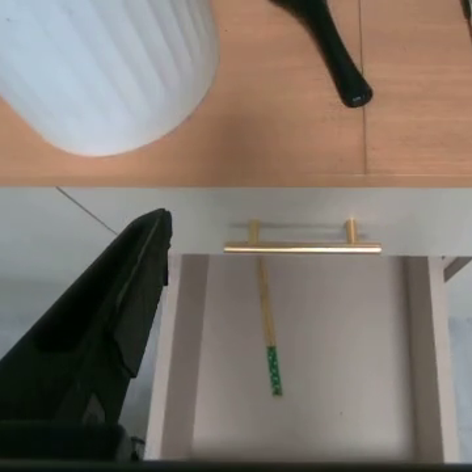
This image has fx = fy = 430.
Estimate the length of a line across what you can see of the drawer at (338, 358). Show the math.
Real size ≈ 35.4 cm
Endpoints: (157, 357), (449, 359)
Size in the image = √((449 - 157)² + (359 - 357)²) = 292 px
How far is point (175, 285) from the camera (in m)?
0.542
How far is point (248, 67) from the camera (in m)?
0.327
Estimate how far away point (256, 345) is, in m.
0.661
